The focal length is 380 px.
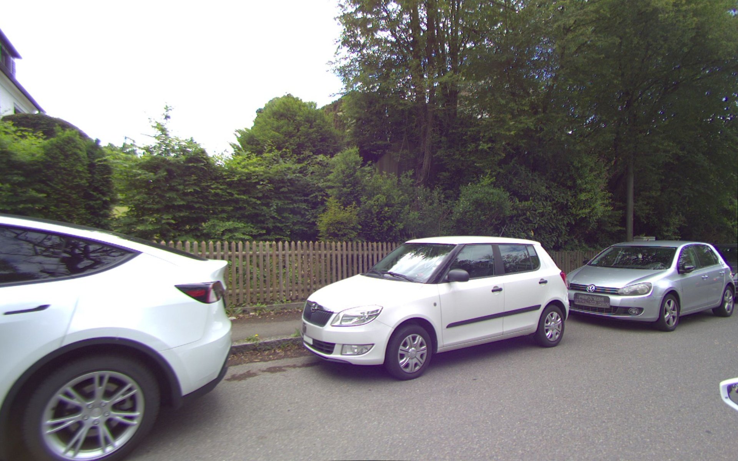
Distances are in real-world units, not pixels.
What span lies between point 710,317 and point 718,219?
12.3 m

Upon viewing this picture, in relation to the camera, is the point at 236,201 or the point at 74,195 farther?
the point at 236,201

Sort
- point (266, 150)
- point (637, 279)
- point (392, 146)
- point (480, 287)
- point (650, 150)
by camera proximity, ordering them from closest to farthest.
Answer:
1. point (480, 287)
2. point (637, 279)
3. point (266, 150)
4. point (392, 146)
5. point (650, 150)

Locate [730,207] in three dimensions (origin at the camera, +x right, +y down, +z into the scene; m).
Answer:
(15.60, -1.07, 16.44)

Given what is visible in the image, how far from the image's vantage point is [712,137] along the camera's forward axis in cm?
1534

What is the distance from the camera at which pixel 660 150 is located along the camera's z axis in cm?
1242

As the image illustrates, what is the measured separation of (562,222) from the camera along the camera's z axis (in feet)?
35.0

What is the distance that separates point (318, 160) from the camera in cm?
965

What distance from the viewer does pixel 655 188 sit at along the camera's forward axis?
14198 millimetres

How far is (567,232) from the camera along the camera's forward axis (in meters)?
11.3

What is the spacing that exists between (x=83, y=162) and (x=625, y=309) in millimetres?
9446

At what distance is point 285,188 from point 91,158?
3.50 metres

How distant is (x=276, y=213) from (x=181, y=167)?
2008 millimetres

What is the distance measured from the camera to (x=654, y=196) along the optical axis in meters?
13.9

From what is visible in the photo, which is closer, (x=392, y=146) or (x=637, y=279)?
(x=637, y=279)

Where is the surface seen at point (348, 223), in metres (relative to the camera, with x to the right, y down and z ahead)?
(-0.46, -0.18, 7.38)

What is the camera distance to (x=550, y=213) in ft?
37.3

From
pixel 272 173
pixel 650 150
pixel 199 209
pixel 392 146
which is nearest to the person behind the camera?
pixel 199 209

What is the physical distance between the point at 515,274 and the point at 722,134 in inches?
535

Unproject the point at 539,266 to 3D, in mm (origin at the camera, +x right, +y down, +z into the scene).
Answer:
(2344, 454, 5306)

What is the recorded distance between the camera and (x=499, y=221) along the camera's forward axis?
393 inches

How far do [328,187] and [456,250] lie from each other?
15.7 ft

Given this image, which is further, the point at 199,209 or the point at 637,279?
the point at 199,209
